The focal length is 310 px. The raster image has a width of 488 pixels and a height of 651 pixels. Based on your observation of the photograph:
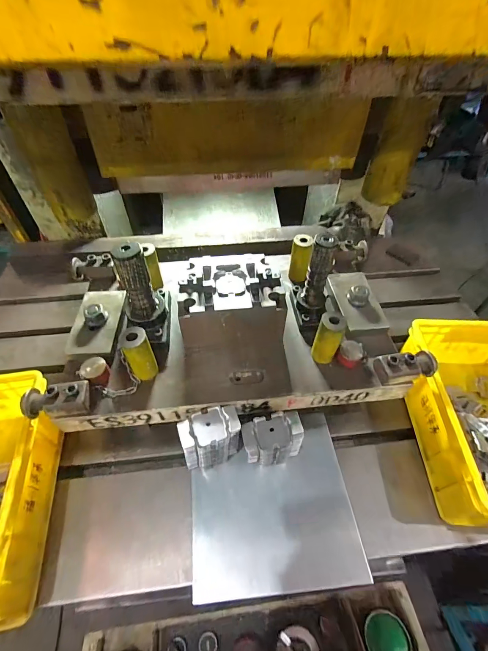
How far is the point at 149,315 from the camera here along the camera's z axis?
22.07 inches

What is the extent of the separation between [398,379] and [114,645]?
2.108 ft

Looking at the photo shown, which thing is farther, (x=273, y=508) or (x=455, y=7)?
(x=273, y=508)

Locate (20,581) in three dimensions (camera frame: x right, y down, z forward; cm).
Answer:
(-31.4, 35.9, 43.9)

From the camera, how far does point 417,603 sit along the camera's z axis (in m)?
1.194

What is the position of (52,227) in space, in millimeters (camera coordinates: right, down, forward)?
(-533, -271, 870)

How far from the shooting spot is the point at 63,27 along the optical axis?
0.283ft

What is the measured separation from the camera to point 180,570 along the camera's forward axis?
48.1 cm

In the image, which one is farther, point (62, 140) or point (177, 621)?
point (177, 621)

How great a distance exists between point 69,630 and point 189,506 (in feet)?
4.074

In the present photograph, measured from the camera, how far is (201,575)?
469 millimetres

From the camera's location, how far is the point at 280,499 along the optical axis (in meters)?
0.528

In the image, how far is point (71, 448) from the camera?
0.583m

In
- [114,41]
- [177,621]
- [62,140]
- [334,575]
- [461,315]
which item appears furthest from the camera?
[461,315]

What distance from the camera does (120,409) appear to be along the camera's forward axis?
0.498 m

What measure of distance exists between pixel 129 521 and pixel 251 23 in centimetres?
62.6

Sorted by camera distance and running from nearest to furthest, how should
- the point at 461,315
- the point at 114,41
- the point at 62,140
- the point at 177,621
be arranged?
the point at 114,41 < the point at 62,140 < the point at 177,621 < the point at 461,315

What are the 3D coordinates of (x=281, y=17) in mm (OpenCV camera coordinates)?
(11, -88, 89)

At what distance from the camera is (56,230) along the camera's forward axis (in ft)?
2.869

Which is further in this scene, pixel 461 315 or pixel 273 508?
pixel 461 315

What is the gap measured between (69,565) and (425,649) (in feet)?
1.902

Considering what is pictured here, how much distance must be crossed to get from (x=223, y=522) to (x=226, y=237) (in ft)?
2.236

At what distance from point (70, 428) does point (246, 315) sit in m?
0.341
